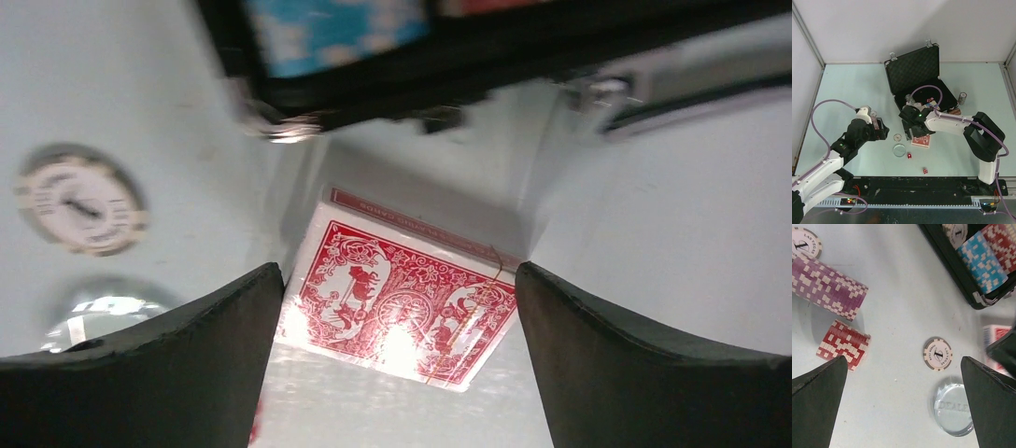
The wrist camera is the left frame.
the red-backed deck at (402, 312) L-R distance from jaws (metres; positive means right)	+0.002
